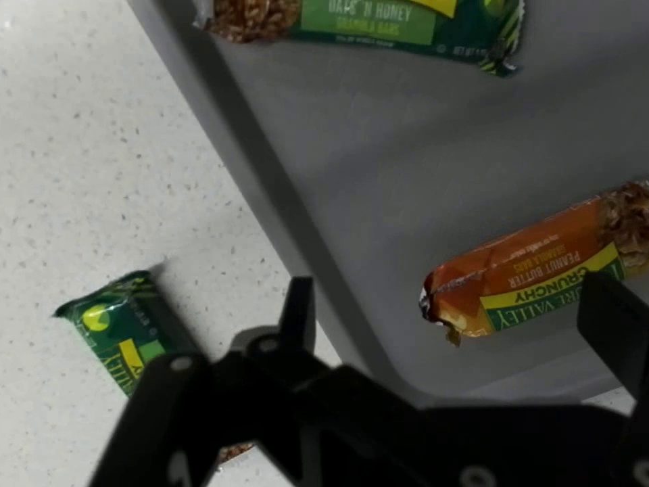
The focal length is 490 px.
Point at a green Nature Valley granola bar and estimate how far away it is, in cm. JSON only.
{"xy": [466, 31], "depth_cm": 19.6}
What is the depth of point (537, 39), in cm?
22.0
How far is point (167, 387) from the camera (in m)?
0.097
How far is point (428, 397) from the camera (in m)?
0.295
